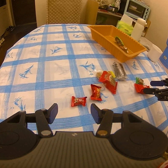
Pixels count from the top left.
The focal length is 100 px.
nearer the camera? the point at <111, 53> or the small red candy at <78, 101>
The small red candy at <78, 101>.
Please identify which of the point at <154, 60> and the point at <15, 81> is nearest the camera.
The point at <15, 81>.
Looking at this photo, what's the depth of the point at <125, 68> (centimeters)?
38.2 centimetres.
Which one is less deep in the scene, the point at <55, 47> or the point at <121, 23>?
The point at <55, 47>.
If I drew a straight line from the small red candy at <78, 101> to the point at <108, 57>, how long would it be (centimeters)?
25.5 centimetres.
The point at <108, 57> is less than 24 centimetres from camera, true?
Nope.
